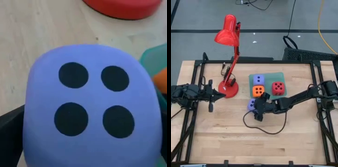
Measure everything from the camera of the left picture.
Depth to the die at 91,109, please.
1. 5.3 cm
2. 8.2 cm
3. 3.4 cm
2
Distance between the die at 91,109 and pixel 18,41 please
1. 15.2 cm
2. 7.4 cm
1
Is the separation between pixel 16,143 and the camera under 4 cm?
1. Yes
2. No
2
What depth would a depth sensor at the camera report for pixel 93,147?
1. 5.3 cm
2. 7.7 cm
2
What's the distance from my viewpoint to pixel 89,159?
1. 7.5 cm
2. 14.3 cm
1
Can you tell if pixel 18,41 is closer to the camera than pixel 75,98?
1. Yes
2. No
2
